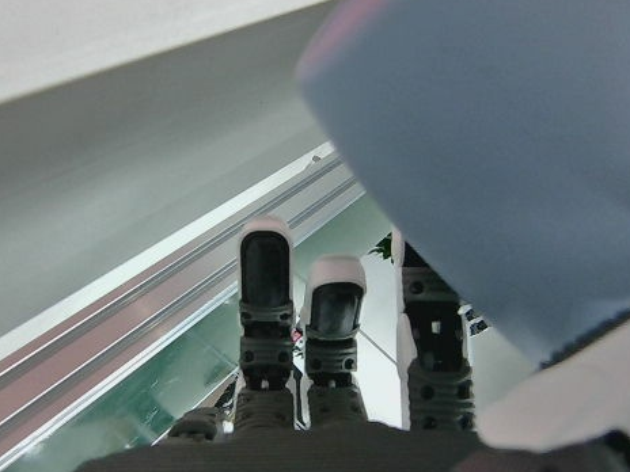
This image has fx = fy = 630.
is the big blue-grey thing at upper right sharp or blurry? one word Blurry
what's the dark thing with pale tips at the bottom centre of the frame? It's the robot hand's own jointed fingers.
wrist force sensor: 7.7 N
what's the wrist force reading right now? 7.7 N
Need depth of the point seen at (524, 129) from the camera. 0.097 m
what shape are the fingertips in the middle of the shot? Rounded at the ends
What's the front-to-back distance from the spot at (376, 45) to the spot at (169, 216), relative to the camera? 0.644 m
